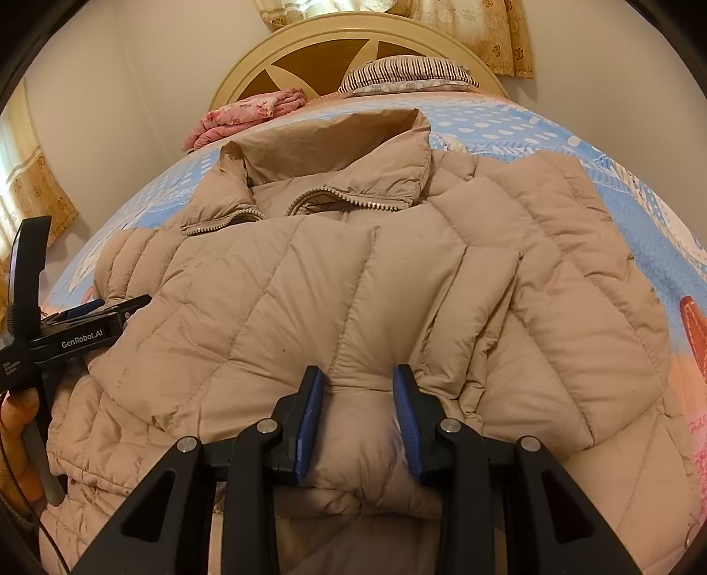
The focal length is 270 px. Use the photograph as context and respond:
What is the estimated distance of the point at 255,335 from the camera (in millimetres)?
121

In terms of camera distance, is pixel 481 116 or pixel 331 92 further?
pixel 331 92

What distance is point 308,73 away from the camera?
1099 mm

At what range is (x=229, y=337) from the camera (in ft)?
0.405

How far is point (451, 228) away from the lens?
0.139 metres

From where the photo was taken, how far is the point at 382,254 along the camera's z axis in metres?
0.131

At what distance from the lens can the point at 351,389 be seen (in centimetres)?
10.6

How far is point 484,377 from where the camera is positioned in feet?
0.305

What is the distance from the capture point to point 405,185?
19.3 centimetres

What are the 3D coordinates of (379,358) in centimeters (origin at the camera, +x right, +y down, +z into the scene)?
(0.9, 2.2, 11.0)

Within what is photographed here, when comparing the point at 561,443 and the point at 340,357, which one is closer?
the point at 561,443

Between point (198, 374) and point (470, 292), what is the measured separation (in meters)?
0.131

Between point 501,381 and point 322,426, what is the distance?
68 millimetres

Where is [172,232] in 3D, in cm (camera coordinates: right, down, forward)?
(-20.9, -8.1, 24.8)

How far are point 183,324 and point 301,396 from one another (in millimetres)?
93

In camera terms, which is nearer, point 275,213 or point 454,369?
point 454,369

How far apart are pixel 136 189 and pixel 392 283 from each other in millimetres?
2263

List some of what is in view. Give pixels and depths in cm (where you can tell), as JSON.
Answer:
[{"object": "blue dotted bedspread", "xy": [507, 124], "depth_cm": 39.3}, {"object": "round wooden headboard", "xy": [335, 48]}, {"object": "striped pillow", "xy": [407, 73], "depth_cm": 85.2}, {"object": "beige quilted jacket", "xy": [353, 283], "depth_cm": 12.8}, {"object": "pink folded blanket", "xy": [251, 110], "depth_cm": 87.9}, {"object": "zipper", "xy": [348, 197], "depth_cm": 20.2}]
